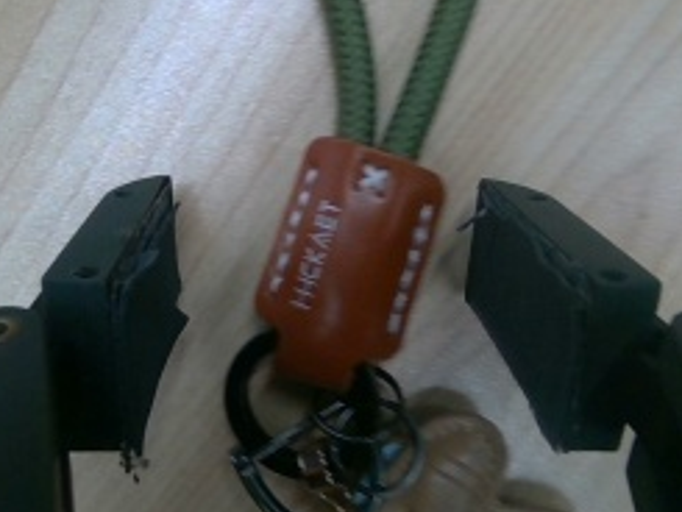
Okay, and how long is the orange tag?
~4.2 centimeters
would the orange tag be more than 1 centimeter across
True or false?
true
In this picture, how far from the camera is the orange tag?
~10.1 centimeters
